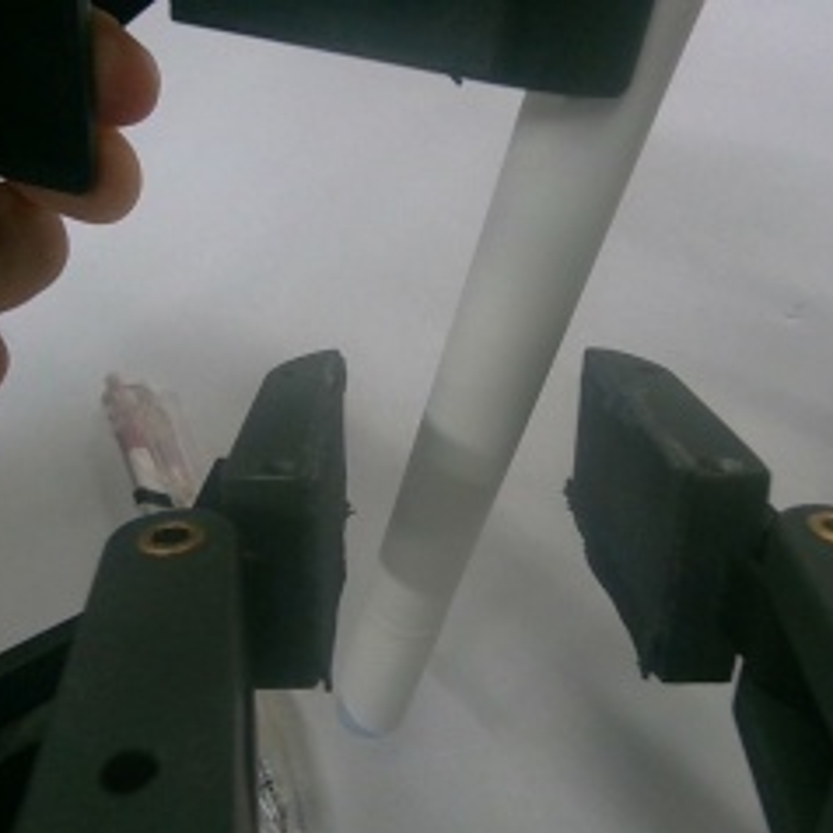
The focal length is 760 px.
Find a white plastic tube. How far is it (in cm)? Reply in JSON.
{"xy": [575, 145], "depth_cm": 7.1}
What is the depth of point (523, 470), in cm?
16.5
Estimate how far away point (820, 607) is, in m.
0.06
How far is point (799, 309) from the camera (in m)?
0.16
